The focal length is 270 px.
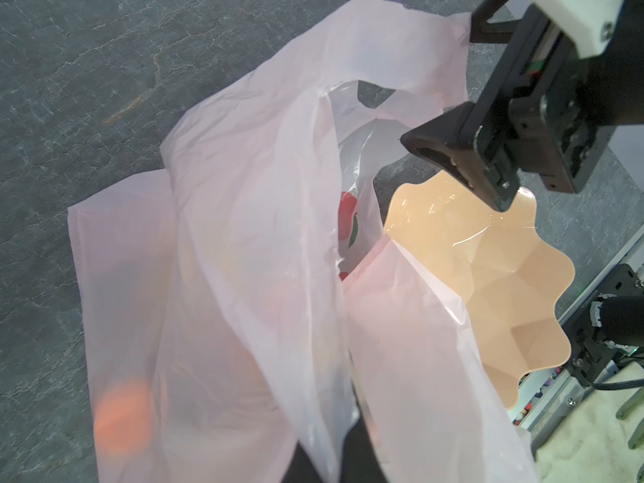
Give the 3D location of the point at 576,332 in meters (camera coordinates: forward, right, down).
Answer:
(0.377, 0.360, 0.120)

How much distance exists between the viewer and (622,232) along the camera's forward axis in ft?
1.461

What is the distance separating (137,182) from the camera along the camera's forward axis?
0.315 meters

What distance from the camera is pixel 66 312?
0.278 metres

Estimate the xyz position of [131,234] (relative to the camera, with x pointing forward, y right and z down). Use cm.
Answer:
(30.2, -21.0, -0.8)

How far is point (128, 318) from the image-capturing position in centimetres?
28.6

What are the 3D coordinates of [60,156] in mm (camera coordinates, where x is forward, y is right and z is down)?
(307, -292, -89)

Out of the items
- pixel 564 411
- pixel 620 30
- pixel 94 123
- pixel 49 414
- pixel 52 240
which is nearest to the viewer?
pixel 620 30

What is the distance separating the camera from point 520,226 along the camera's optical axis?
0.347m

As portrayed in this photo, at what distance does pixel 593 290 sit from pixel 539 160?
435 millimetres

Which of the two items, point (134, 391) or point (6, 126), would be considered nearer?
point (134, 391)

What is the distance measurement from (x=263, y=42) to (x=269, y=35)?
0.017 meters

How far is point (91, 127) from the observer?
1.048ft

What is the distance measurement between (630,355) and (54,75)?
0.831 meters

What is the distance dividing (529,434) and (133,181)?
1.852 ft

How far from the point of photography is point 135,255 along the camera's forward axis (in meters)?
0.299

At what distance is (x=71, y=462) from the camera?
0.836ft

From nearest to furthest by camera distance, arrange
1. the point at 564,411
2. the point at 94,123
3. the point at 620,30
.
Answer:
the point at 620,30 → the point at 94,123 → the point at 564,411

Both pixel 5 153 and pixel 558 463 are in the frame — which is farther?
pixel 558 463

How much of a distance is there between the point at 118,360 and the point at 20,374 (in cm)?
8.1

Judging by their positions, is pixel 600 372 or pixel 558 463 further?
pixel 600 372

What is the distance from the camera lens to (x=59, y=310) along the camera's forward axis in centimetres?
27.7

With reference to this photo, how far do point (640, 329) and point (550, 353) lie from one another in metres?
0.151
